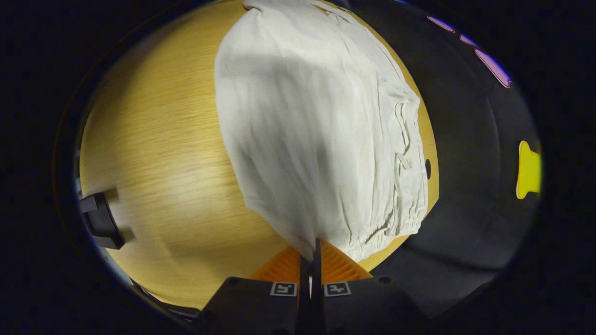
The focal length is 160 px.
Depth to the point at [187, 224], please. ~3.5 inches.
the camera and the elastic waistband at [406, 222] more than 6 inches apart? Yes.
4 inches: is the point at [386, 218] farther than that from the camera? Yes.
